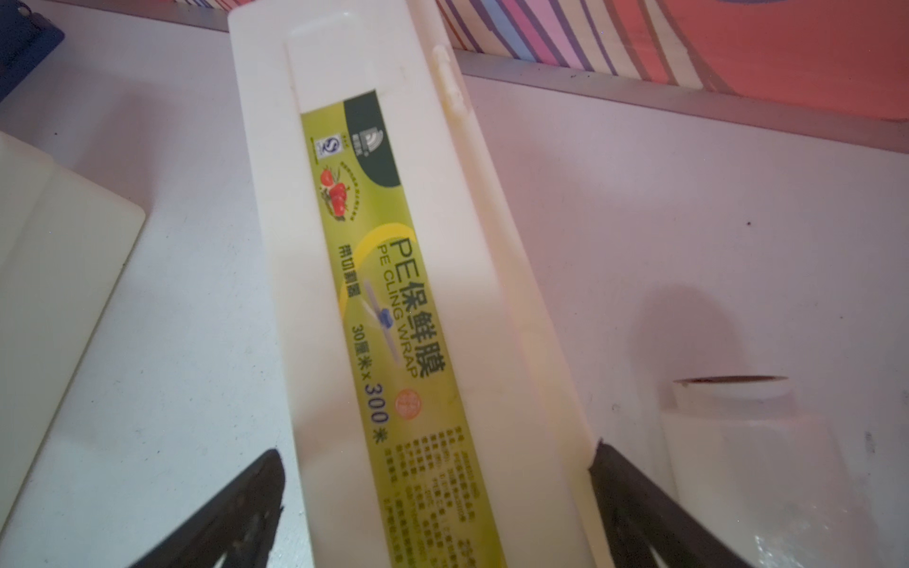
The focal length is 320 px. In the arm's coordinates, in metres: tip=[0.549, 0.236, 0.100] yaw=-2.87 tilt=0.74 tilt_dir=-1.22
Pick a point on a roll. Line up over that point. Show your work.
Roll: pixel (737, 443)
Where the gripper would land: (444, 465)
Error right in the picture ≈ 0.110 m
Error up in the picture ≈ 0.001 m
Picture right, in the arm's axes = (cos(yaw), sin(yaw)) = (cos(-2.87), sin(-2.87)) = (-0.963, -0.268)
Picture up, in the arm's axes = (-sin(yaw), cos(yaw)) = (0.268, -0.963)
Move = error right · picture right + error up · picture up = 0.110 · (-0.963, -0.268) + 0.001 · (0.268, -0.963) = (-0.106, -0.030) m
Goal = tip + move = (0.549, 0.236) + (-0.106, -0.030) = (0.443, 0.206) m
Distance to move = √((-0.106)² + (-0.030)²) = 0.110 m
Lined up already (within 0.02 m)? 0.110 ≥ 0.02, so no
